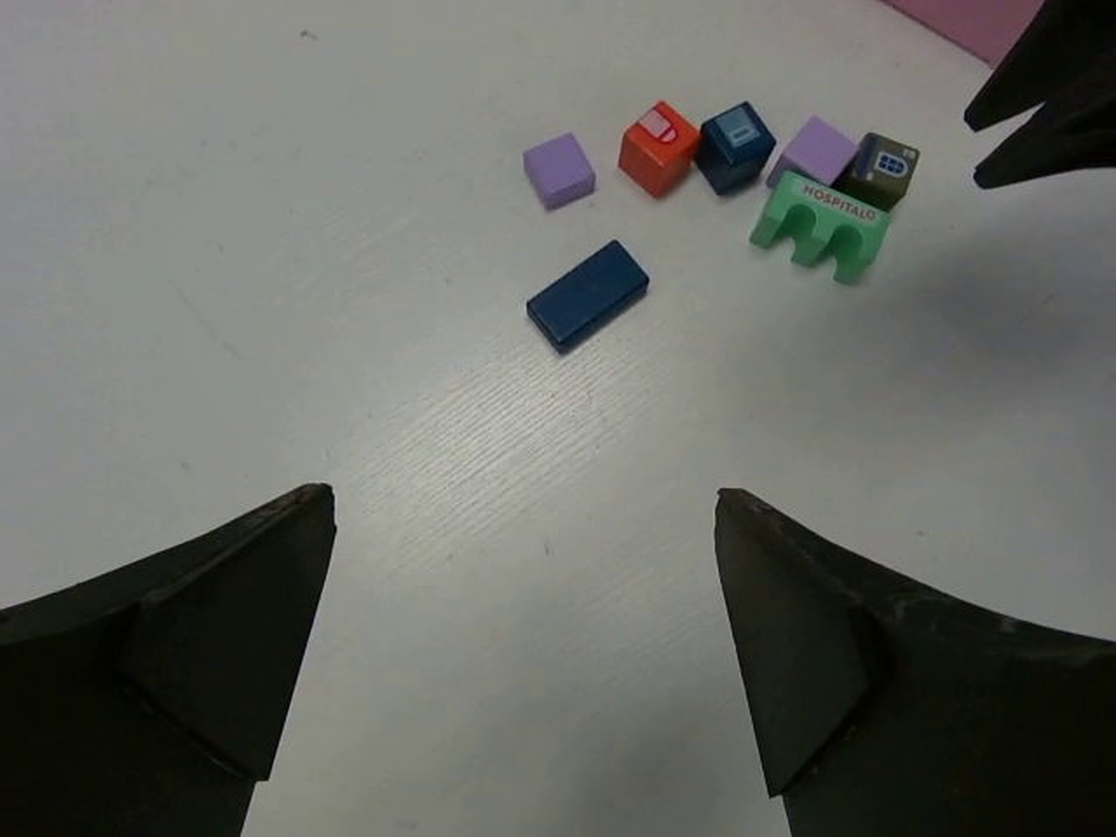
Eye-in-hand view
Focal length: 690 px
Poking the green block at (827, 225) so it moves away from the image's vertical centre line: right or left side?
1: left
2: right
1
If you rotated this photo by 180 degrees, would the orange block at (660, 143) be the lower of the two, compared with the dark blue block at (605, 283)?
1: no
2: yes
2
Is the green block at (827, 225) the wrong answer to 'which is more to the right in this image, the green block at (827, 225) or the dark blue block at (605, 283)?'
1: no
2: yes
1
